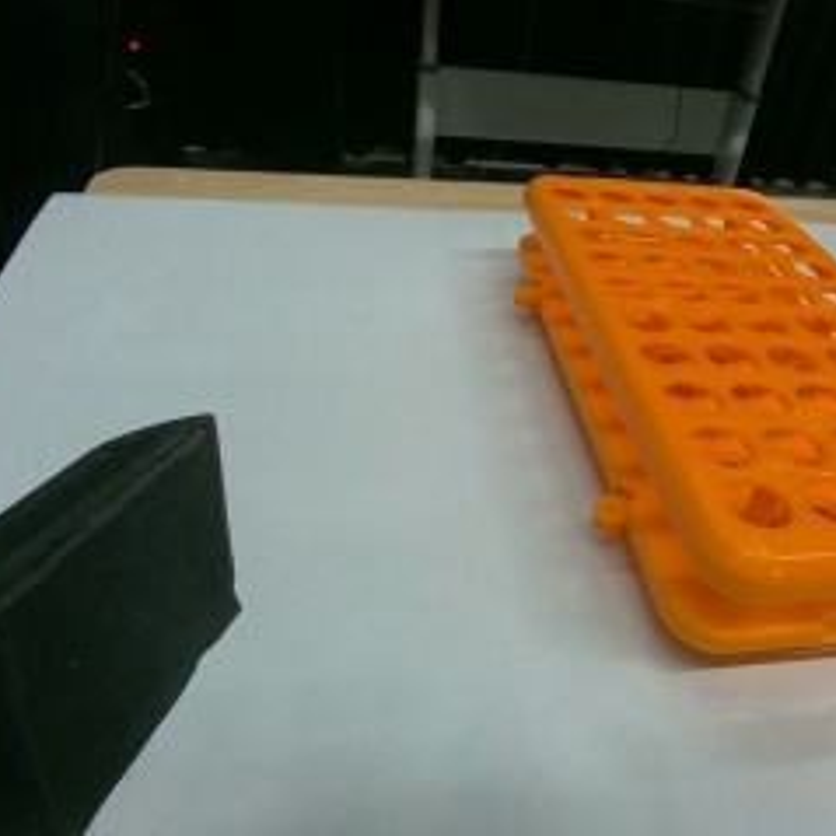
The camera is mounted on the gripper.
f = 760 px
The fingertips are 4.0 inches off the tabletop.
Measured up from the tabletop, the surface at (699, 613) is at 0.8 inches.
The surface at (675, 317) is 1.9 inches above the tabletop.
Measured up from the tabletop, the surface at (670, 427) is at 1.9 inches.
